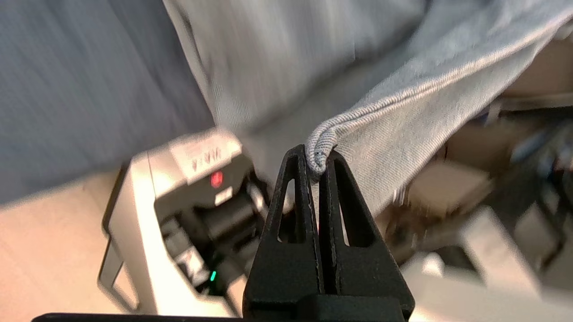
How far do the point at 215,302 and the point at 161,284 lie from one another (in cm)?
15.0

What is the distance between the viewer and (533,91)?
3.289 feet

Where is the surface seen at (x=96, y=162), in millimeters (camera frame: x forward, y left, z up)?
(246, 162, 3)

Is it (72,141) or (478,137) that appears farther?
(478,137)

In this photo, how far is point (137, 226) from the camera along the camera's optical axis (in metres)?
0.55

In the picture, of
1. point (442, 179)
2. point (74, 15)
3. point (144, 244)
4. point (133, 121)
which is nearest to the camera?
point (74, 15)

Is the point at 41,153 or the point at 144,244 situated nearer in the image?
the point at 41,153

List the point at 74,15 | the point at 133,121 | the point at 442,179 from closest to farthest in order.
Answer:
the point at 74,15 < the point at 133,121 < the point at 442,179

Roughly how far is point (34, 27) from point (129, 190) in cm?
41.1

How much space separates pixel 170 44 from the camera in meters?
0.21

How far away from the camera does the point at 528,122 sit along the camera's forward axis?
102.3cm

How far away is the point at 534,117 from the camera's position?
1.01m

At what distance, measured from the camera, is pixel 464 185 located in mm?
994

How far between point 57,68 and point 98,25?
3.6 centimetres

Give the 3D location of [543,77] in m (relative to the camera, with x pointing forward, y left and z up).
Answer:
(0.966, -0.858, 0.298)

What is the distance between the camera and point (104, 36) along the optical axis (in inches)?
7.11

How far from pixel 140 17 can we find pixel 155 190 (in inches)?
16.28

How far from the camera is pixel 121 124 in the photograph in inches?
9.06

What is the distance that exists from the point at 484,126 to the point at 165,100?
127.5 centimetres

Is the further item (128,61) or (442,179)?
(442,179)

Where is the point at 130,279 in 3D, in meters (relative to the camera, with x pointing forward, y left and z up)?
(0.598, 0.324, -0.235)

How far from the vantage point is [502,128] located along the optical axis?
3.633 feet

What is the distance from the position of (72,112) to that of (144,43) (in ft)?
0.23
